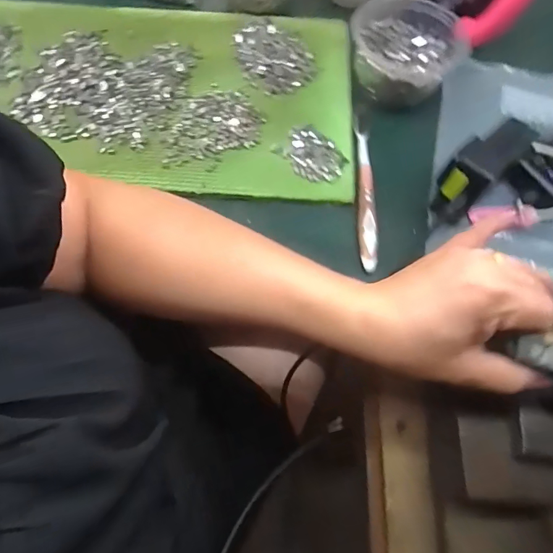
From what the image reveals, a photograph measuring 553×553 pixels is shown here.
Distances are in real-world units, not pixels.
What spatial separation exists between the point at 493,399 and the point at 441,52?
0.371 meters

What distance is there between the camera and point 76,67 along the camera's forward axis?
440 mm

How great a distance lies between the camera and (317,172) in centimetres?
40.6

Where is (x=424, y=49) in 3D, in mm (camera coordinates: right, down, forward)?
(161, -249, 466)

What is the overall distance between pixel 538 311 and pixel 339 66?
35.5 cm

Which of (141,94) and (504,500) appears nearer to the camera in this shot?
(504,500)

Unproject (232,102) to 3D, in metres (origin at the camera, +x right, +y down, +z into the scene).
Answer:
(-0.047, -0.183, 0.436)

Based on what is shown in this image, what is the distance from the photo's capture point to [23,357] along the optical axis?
18.1 cm

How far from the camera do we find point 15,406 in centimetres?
16.5

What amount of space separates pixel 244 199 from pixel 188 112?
12.0 cm

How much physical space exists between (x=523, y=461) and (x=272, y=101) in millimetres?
385

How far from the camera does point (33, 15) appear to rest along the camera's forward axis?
48.7 centimetres

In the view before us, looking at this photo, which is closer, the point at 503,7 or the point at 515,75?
the point at 503,7

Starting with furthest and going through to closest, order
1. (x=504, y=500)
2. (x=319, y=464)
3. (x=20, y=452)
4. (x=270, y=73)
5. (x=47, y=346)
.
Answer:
1. (x=319, y=464)
2. (x=270, y=73)
3. (x=504, y=500)
4. (x=47, y=346)
5. (x=20, y=452)

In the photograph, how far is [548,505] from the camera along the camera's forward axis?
0.268m

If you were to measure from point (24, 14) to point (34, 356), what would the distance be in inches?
19.75

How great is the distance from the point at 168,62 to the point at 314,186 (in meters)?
0.224

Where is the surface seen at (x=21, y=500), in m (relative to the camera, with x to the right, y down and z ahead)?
(-0.097, 0.085, 0.152)

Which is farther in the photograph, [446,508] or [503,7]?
[503,7]

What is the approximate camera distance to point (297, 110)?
1.446 ft

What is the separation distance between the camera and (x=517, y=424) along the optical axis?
10.73 inches

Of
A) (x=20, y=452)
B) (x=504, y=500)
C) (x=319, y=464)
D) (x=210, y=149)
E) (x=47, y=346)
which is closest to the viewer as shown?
(x=20, y=452)

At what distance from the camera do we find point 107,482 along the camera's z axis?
169mm
